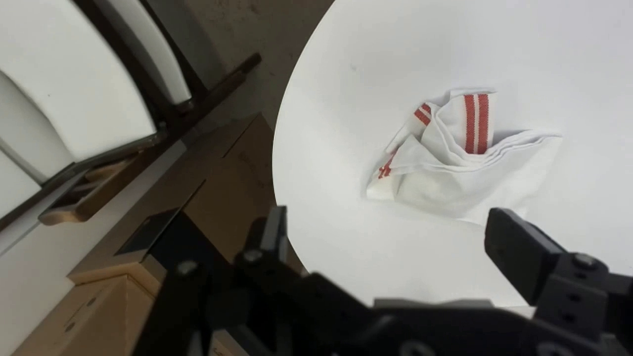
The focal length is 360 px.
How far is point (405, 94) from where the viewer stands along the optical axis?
0.441 m

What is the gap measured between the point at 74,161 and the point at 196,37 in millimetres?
737

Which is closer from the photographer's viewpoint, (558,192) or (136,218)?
(558,192)

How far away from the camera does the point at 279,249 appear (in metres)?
0.124

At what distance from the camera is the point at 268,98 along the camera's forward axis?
5.366 ft

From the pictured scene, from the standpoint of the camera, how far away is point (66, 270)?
1.084m

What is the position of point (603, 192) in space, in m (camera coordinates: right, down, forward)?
(0.348, 0.017, 0.444)

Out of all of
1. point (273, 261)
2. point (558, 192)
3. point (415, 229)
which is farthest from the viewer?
point (415, 229)

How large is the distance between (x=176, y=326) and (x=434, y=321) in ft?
0.205

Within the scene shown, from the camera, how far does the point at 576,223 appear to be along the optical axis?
482mm

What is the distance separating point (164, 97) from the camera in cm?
101.1

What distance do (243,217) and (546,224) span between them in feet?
3.364

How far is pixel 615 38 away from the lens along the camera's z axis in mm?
348

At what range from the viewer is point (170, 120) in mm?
1006

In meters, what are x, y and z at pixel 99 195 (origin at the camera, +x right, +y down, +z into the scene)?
(-0.489, 0.037, 0.811)

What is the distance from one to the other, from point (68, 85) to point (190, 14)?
0.719m

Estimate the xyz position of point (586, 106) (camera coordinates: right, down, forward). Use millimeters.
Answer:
(288, -78, 391)

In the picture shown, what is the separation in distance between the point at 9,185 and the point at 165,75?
0.500 meters

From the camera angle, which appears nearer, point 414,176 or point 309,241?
point 414,176

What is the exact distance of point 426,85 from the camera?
1.400 ft

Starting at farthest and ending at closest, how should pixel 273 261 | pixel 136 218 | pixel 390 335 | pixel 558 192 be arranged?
pixel 136 218 > pixel 558 192 > pixel 273 261 > pixel 390 335

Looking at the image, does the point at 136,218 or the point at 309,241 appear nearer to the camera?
the point at 309,241

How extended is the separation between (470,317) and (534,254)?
52 mm
